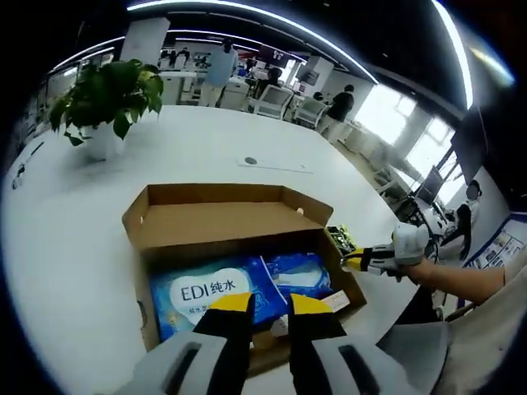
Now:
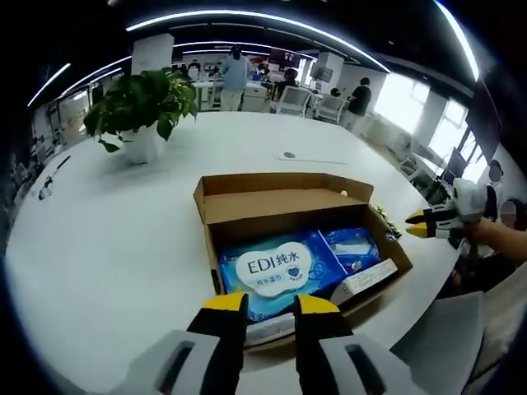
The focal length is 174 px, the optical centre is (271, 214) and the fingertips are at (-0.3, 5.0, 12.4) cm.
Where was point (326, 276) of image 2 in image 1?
[264, 309]
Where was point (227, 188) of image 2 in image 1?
[175, 198]
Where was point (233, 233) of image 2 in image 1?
[166, 257]
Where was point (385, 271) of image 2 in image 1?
[334, 306]
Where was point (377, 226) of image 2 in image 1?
[331, 254]
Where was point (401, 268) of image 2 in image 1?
[354, 302]
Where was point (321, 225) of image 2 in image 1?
[266, 249]
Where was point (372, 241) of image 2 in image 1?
[324, 269]
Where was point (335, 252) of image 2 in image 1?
[277, 282]
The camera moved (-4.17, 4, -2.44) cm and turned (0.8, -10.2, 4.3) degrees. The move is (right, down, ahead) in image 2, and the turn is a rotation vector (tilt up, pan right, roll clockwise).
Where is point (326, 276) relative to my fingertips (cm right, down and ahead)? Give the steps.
Match in image 1: (264, 309)
Lens distortion: too large to triangulate
Depth by eye: about 23.1 cm
Right of the camera: about 7.9 cm
Down from the camera: about 9.0 cm
Offset = (right, down, depth) - fingertips = (7.9, 9.0, 23.1) - (-0.3, 5.0, 12.4) = (8.2, 4.0, 10.7) cm
Between the fingers? no
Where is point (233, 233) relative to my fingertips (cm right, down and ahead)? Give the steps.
Match in image 1: (166, 257)
Lens distortion: too large to triangulate
Depth by eye: about 22.9 cm
Right of the camera = (x - centre x) * depth / focal length = (233 - 271) * 22.9 / 174 = -5.0 cm
Down from the camera = (y - centre y) * depth / focal length = (233 - 214) * 22.9 / 174 = 2.5 cm
Offset = (right, down, depth) - fingertips = (-5.0, 2.5, 22.9) - (-0.3, 5.0, 12.4) = (-4.7, -2.5, 10.5) cm
Between the fingers? no
